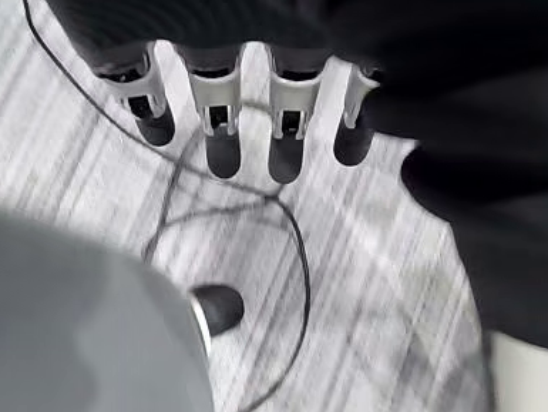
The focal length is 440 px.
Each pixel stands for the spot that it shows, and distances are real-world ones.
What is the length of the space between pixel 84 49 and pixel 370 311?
1.621 feet

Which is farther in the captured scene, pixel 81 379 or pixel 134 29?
pixel 81 379

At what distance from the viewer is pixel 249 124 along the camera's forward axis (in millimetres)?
547

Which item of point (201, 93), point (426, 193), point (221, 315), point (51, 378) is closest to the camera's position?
point (426, 193)

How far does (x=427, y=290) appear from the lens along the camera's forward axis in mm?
557

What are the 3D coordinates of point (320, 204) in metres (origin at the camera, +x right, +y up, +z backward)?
(0.058, 0.001, -0.547)

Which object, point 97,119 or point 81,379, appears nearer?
point 81,379

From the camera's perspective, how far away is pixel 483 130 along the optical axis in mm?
51

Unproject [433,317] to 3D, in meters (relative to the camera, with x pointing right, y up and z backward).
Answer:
(0.200, -0.140, -0.553)

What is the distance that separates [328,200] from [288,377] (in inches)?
8.53

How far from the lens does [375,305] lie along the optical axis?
54.1cm

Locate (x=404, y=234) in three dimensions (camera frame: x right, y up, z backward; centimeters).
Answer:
(16.6, -3.7, -56.3)

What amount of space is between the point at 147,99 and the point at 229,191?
38.8cm

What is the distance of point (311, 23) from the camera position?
0.216 ft

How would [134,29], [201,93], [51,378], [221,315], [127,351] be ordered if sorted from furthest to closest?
[221,315] → [127,351] → [51,378] → [201,93] → [134,29]

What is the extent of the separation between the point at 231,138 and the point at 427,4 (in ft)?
0.420

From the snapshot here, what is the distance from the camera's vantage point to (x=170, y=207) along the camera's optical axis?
51.0 centimetres

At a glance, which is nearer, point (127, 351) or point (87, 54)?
point (87, 54)

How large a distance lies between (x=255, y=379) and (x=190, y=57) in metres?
0.458

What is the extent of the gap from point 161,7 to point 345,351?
1.655 feet

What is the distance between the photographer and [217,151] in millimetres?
180

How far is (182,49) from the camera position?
0.098 m

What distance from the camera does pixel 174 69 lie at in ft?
1.757
